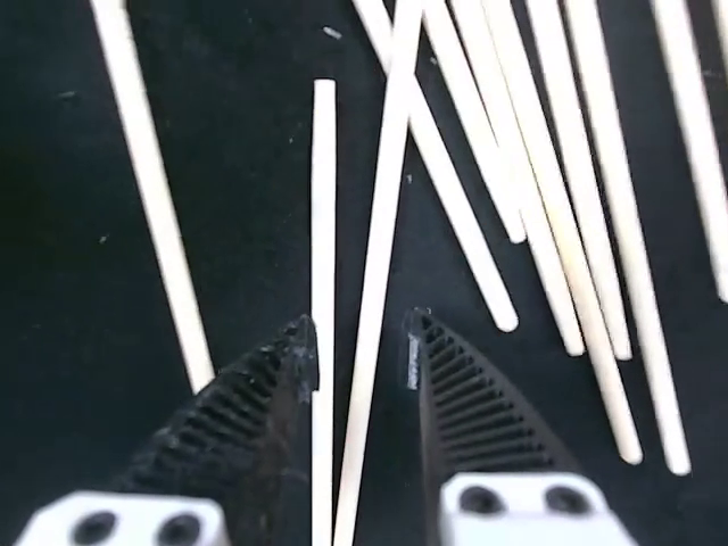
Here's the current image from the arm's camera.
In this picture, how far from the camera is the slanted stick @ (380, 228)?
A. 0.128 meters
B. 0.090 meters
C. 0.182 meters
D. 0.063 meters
A
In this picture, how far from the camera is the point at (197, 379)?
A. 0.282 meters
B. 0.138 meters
B
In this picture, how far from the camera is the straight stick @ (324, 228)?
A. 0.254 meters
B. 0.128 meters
B
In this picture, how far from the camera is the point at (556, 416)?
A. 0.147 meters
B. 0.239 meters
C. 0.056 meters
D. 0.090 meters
A
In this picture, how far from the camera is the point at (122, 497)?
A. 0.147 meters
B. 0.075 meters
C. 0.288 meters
B
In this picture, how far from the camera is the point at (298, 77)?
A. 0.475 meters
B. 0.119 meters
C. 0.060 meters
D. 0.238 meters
B
